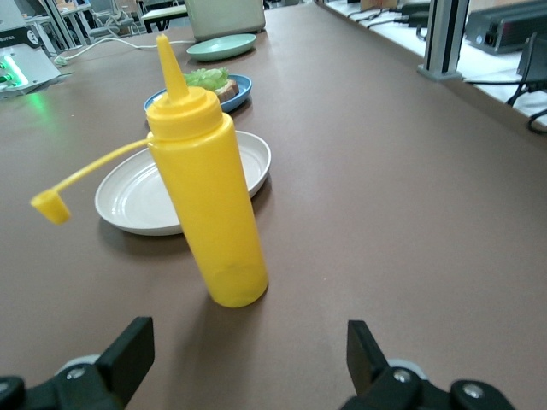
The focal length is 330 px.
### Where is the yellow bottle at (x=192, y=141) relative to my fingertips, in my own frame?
To land the fingertips on the yellow bottle at (x=192, y=141), translate the gripper 29mm left, 91mm up and 8mm forward.

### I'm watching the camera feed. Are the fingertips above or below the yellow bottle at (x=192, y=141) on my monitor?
In the 2D image, the fingertips are below the yellow bottle at (x=192, y=141).

